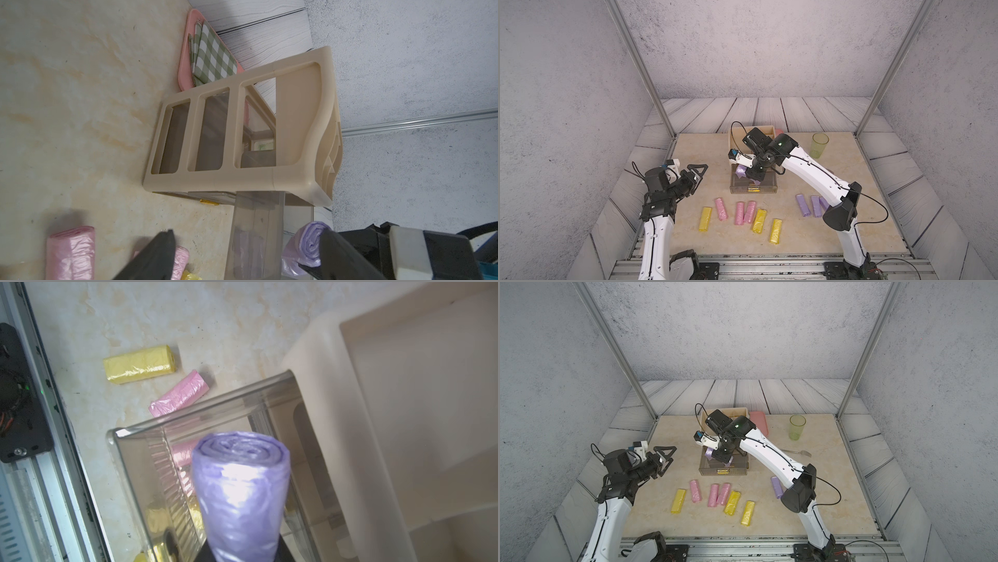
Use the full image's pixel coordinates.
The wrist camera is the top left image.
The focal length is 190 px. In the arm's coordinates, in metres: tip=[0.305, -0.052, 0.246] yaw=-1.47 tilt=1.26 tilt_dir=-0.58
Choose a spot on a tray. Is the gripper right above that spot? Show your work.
Tray: pixel (186, 64)
Going straight down, the gripper lands at: (37, 221)
Offset right in the picture ≈ 0.163 m
Offset up in the picture ≈ 0.285 m
Picture right, in the arm's axes = (cos(yaw), sin(yaw)) = (cos(-1.47), sin(-1.47)) = (0.101, -0.995)
Picture up, in the arm's axes = (-sin(yaw), cos(yaw)) = (0.995, 0.101)
Move = offset right × picture right + offset up × picture up = 0.163 × (0.101, -0.995) + 0.285 × (0.995, 0.101) = (0.300, -0.133) m
Target = tip + move = (0.305, -0.052) + (0.300, -0.133) = (0.605, -0.185) m
Length of the move = √(0.300² + (-0.133)²) = 0.328 m
Lined up (within 0.02 m)? 0.328 ≥ 0.02, so no
